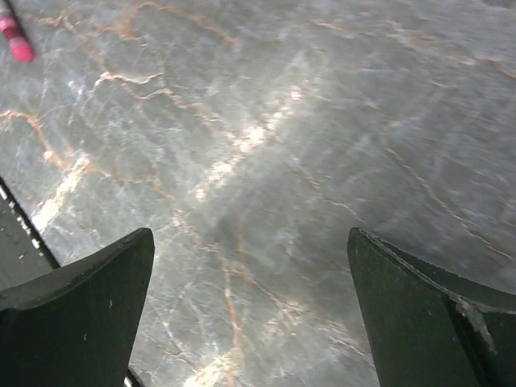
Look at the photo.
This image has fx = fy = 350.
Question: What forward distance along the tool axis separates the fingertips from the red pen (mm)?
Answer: 134 mm

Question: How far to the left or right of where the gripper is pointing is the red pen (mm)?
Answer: Left: 150 mm

